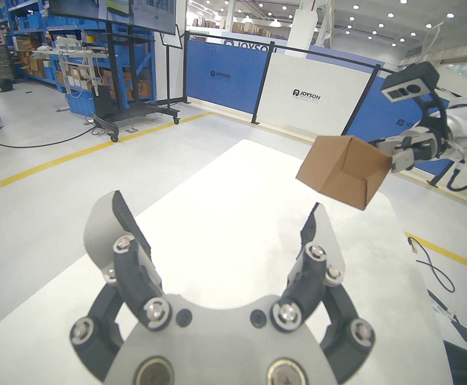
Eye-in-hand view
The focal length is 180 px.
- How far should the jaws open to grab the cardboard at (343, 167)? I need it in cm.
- 10.9 centimetres, roughly.
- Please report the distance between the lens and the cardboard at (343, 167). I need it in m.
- The camera is 0.227 metres from the cardboard at (343, 167).
